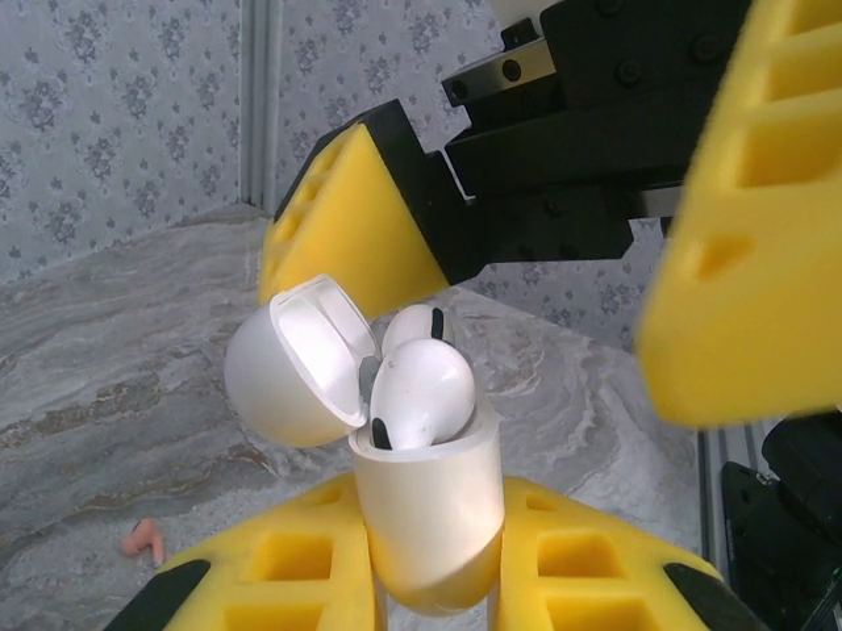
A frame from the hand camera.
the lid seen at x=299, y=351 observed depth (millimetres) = 64
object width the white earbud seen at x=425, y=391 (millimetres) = 14
